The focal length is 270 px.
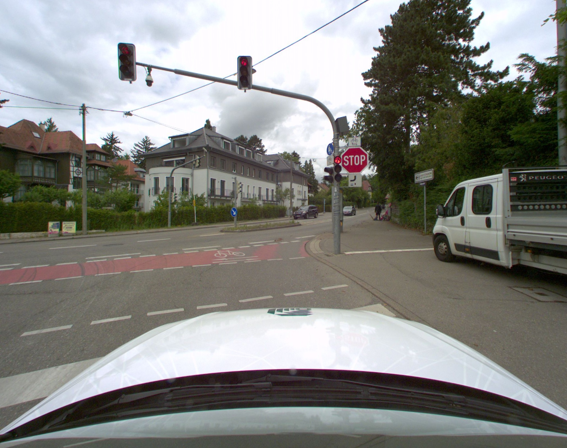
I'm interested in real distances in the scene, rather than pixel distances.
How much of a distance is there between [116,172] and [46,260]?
3806 cm

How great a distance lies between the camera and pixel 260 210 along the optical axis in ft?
116

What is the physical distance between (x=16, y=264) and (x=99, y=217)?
53.6 ft

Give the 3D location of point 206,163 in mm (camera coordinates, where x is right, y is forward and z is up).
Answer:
(-10392, 35501, 7973)

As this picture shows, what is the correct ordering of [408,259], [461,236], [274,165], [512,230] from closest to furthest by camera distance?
1. [512,230]
2. [461,236]
3. [408,259]
4. [274,165]

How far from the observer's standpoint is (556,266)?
4490mm

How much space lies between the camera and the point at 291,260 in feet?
26.3

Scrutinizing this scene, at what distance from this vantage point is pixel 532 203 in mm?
4998

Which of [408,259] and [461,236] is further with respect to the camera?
[408,259]

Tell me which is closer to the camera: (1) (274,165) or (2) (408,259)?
(2) (408,259)

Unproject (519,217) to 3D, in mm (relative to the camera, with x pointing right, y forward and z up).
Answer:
(4177, 4719, 117)

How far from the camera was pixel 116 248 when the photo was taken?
37.0 feet

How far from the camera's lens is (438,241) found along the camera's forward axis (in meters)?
7.55

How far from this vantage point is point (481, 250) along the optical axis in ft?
19.0

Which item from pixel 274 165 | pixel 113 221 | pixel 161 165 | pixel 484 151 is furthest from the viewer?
pixel 274 165

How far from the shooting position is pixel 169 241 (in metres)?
13.0

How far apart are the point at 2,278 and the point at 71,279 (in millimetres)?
1824

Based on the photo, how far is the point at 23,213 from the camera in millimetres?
19919

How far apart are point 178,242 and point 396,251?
364 inches

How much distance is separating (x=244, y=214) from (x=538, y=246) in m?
30.0

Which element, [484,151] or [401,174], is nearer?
[484,151]

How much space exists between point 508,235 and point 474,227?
1.03 m

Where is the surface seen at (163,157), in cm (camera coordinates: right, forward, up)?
(-1744, 3832, 963)
